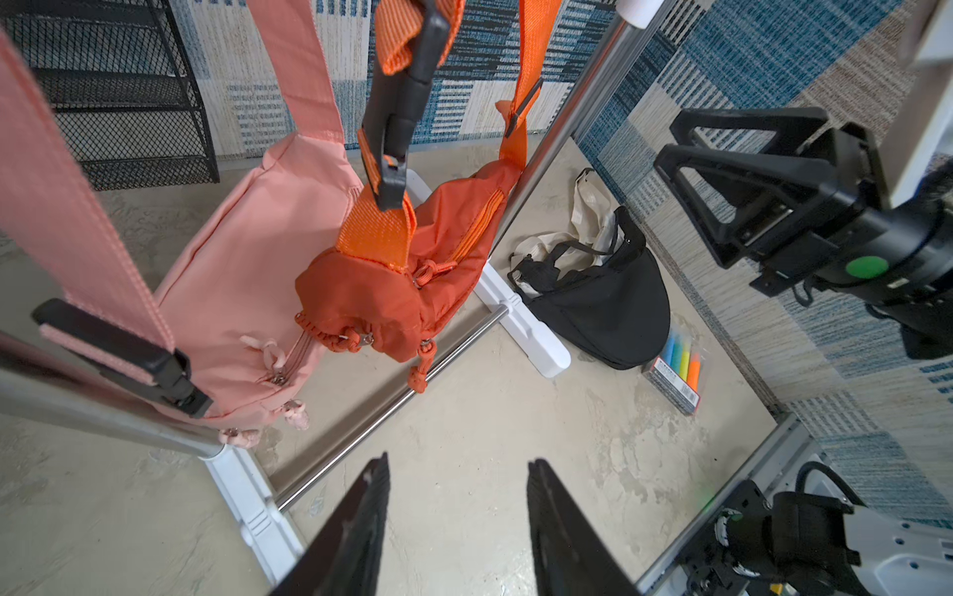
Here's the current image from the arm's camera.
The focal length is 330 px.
Q: Compared with the jaws, is the pink bag at pixel x=238, y=269 on the left or the right? Answer in a sentence.
A: Pretty sure it's left.
Q: If we only count the gripper's forward direction, how far is the pink bag at pixel x=238, y=269 from the fingertips? Answer in centimetres. Tell me briefly.
A: 21.8 cm in the pointing direction.
